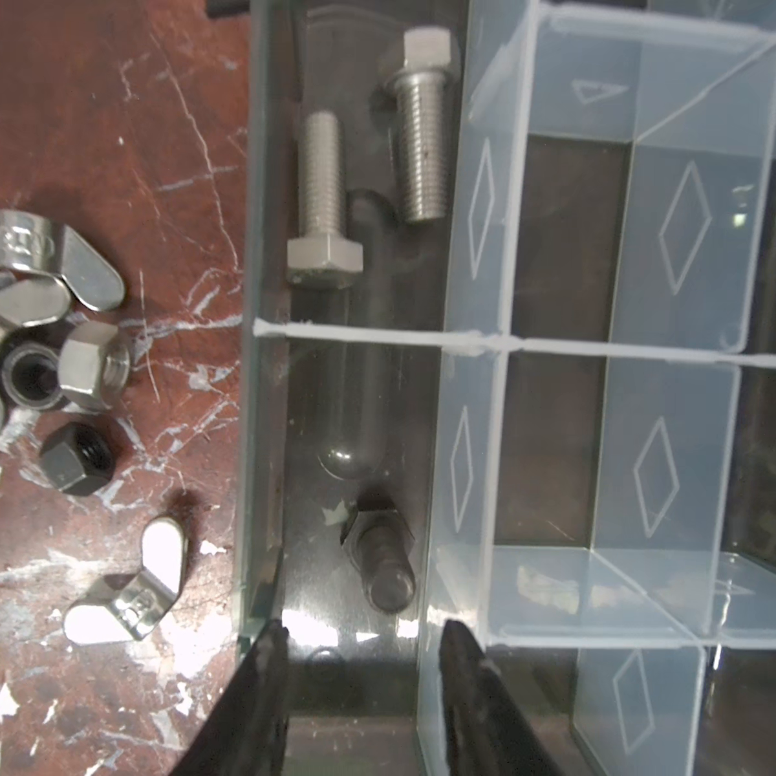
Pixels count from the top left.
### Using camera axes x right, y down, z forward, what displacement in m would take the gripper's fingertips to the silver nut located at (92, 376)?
(-0.084, -0.055, 0.040)

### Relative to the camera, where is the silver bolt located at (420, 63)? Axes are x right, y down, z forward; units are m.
(0.018, -0.093, 0.133)

